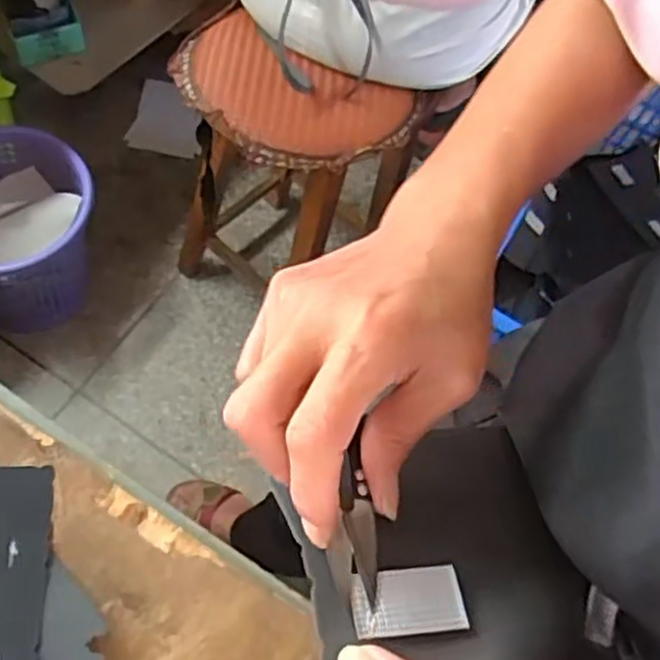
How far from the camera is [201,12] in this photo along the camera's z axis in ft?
5.027

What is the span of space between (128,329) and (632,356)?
122.9cm

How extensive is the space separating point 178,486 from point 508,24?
33.50 inches

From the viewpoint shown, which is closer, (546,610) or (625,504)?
(625,504)

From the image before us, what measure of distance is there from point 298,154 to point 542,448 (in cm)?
59.3

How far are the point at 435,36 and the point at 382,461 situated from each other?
66.6 centimetres

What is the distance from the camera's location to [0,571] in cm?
40.4

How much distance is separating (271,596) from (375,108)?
23.94 inches

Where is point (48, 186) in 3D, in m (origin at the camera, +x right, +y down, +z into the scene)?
(-0.522, -0.266, 1.300)

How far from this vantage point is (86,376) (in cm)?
132.4

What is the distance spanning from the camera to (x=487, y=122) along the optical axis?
0.318 meters

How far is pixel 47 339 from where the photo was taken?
1.337m

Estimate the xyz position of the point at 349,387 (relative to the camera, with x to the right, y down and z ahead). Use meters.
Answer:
(0.005, 0.017, 0.227)

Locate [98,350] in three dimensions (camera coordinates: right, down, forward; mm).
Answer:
(-440, 38, 1360)

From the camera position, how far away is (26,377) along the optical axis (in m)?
1.325

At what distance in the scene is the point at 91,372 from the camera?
4.359 feet

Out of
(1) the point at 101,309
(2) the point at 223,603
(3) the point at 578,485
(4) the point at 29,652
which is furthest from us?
(1) the point at 101,309

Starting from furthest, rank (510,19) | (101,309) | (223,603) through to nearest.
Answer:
(101,309) → (510,19) → (223,603)

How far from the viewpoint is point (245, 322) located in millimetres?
1442

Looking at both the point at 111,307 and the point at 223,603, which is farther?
the point at 111,307

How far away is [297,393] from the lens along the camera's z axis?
0.234 meters
